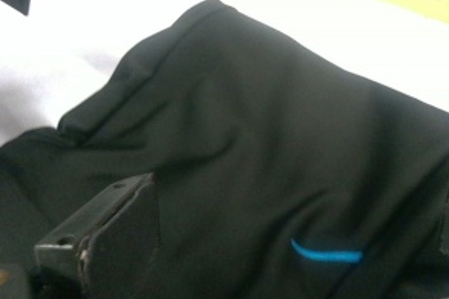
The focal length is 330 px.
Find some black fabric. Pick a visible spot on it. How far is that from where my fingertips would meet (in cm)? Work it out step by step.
Where the fingertips would meet: pixel (290, 198), depth ≈ 11.2 cm
Black fabric: pixel (299, 158), depth ≈ 17.2 cm
Ahead = object depth − fingertip depth = 17.2 − 11.2 = 6.0 cm
Right of the fingertips ≈ 0.9 cm
Down from the fingertips ≈ -1.6 cm
Distance = √(ahead² + right² + down²) = √(6.0² + 0.9² + (-1.6)²) = 6.3 cm
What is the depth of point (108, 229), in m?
0.067
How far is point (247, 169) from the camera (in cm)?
17.1
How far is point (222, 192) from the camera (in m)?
0.164
